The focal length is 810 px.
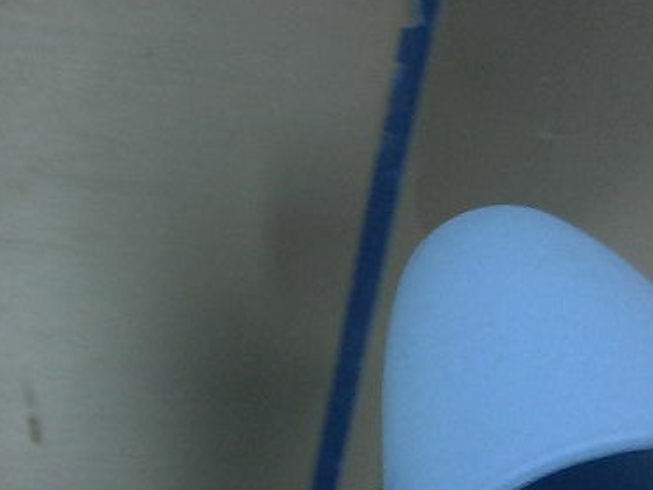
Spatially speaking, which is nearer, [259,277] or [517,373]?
[517,373]

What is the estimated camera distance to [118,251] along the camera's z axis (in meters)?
0.26

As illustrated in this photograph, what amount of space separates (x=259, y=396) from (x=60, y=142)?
108 millimetres

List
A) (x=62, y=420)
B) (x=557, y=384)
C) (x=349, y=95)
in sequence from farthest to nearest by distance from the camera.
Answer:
(x=62, y=420) > (x=349, y=95) > (x=557, y=384)

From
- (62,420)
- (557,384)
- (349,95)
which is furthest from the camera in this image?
(62,420)

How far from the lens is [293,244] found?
0.27 meters

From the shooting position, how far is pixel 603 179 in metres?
0.27

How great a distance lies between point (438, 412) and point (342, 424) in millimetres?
136

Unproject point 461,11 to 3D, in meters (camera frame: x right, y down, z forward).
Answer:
(0.042, -0.072, 0.251)

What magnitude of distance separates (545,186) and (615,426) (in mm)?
139

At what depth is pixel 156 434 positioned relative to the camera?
0.928 ft

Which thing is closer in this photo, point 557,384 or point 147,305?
point 557,384

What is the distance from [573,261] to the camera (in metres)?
0.20

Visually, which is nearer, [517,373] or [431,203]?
[517,373]

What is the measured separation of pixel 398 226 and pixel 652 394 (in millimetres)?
129

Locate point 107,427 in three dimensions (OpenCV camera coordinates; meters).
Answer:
(-0.075, 0.063, 0.280)

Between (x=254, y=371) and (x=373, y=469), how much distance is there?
6.0 centimetres

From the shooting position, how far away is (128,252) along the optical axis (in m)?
0.26

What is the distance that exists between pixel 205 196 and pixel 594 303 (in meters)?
0.13

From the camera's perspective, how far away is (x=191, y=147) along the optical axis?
254 mm

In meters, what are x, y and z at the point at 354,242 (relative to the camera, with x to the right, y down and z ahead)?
(0.009, -0.001, 0.270)

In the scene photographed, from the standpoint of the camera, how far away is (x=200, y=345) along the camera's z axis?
274 mm

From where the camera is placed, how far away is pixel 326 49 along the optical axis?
250 millimetres
